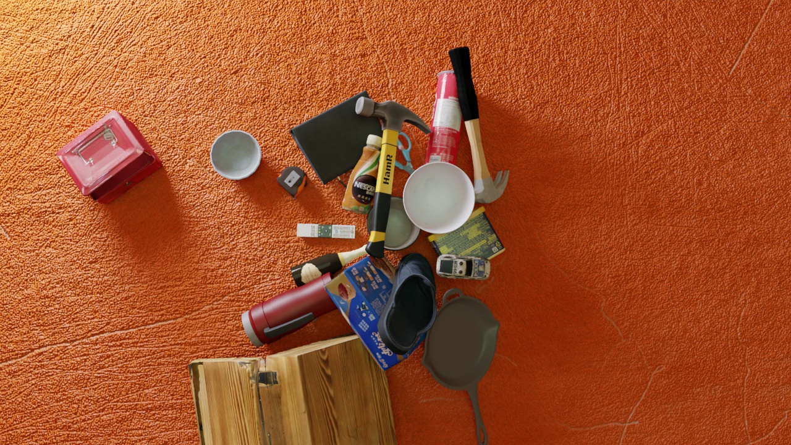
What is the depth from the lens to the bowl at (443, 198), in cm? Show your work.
Edge pixels: (402, 198), (475, 198)
True size across the line of sight: about 15.0 cm
Size in the image = 475 - 402 = 73 px
Focal length: about 570 px
Depth = focal length * true size / size in the image = 570 * 15.0 / 73 = 117.1 cm
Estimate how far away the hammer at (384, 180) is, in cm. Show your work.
Edge pixels: (369, 98), (382, 257)
True size across the line of sight: about 32.8 cm
Size in the image = sqrt((382 - 369)^2 + (257 - 98)^2) = 160 px
Depth = focal length * true size / size in the image = 570 * 32.8 / 160 = 116.8 cm
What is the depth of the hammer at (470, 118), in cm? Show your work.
Edge pixels: (466, 47), (494, 201)
True size across the line of sight: about 33.1 cm
Size in the image = sqrt((494 - 466)^2 + (201 - 47)^2) = 157 px
Depth = focal length * true size / size in the image = 570 * 33.1 / 157 = 120.2 cm
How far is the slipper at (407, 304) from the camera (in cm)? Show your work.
Edge pixels: (427, 259), (395, 353)
True size across the line of sight: about 19.4 cm
Size in the image = sqrt((427 - 395)^2 + (353 - 259)^2) = 99 px
Depth = focal length * true size / size in the image = 570 * 19.4 / 99 = 111.7 cm
